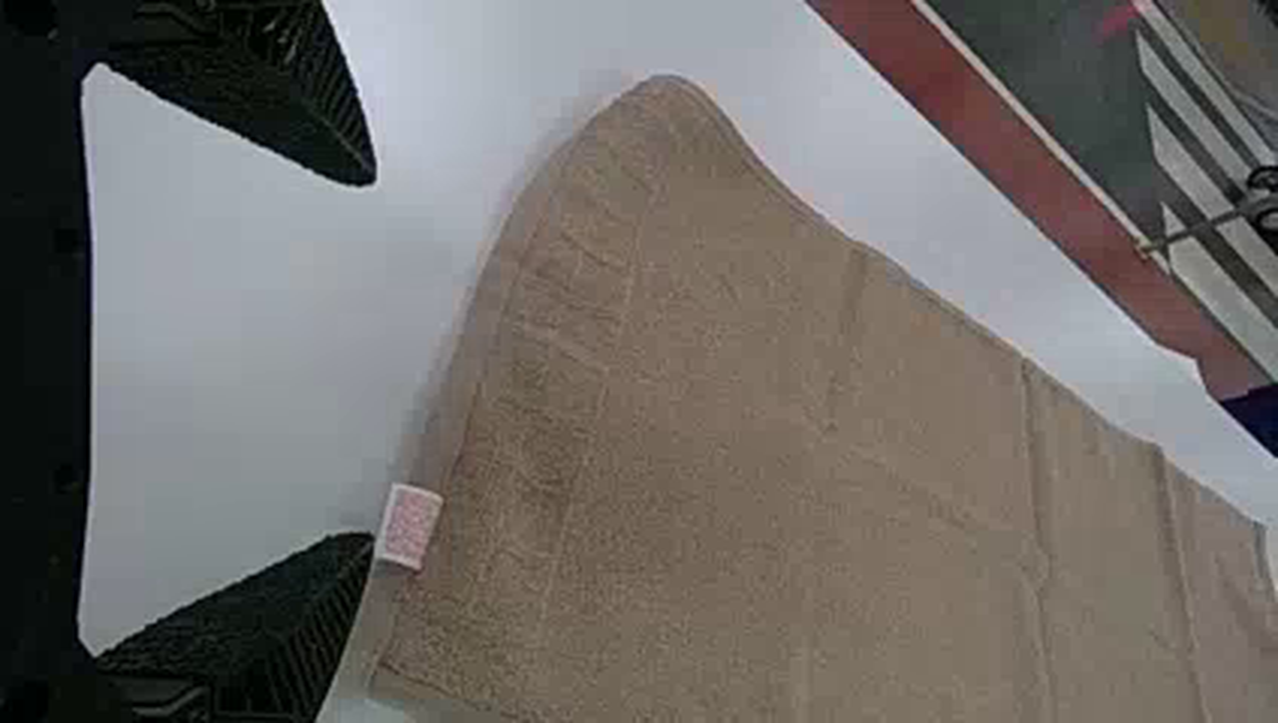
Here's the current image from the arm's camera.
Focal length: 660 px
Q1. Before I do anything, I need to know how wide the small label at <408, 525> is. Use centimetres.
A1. 1.8 centimetres

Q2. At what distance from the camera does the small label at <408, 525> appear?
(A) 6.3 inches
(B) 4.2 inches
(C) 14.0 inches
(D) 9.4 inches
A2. (D) 9.4 inches

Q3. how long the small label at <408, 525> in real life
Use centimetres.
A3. 2.6 centimetres

